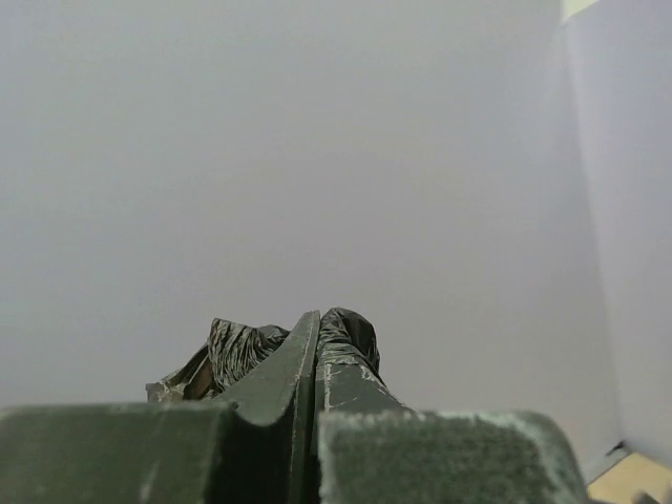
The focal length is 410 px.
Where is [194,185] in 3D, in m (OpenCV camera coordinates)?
(-0.193, -0.091, 0.532)

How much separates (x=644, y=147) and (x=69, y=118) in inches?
35.28

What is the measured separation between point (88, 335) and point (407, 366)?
476 millimetres

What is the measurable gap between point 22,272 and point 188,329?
19.7 centimetres

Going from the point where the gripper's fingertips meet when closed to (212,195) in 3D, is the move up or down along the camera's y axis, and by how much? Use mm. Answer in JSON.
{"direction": "up", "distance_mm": 103}

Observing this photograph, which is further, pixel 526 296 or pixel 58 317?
pixel 526 296

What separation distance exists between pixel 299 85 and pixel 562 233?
592mm

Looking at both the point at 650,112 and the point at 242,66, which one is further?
the point at 650,112

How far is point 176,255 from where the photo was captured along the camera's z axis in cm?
52.9

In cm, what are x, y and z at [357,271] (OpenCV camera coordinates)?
(2.3, 2.5, 64.5)

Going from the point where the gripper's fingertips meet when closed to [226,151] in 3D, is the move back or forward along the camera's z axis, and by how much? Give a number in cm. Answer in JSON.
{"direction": "forward", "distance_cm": 39.7}

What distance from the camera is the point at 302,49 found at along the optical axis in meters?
0.581

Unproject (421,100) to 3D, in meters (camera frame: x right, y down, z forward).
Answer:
(0.130, -0.256, 0.674)

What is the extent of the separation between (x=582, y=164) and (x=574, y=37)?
24.4 cm

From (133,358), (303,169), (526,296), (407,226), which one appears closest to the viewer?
(133,358)

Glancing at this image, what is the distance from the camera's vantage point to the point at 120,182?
1.626ft

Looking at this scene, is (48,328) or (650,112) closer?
(48,328)

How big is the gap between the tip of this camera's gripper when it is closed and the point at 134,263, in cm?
44.1

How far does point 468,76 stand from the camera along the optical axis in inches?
27.99

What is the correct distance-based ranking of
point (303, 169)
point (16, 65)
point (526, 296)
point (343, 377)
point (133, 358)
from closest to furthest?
point (343, 377) → point (16, 65) → point (133, 358) → point (303, 169) → point (526, 296)

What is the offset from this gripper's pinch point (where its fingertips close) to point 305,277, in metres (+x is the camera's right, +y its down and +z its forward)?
(-0.048, 0.009, 0.461)

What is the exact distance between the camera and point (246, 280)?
0.573m

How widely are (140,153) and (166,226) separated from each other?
3.69 inches

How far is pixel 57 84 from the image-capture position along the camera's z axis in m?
0.455

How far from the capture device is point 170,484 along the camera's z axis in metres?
0.030

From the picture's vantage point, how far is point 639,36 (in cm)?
68.6

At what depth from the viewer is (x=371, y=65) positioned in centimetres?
63.2
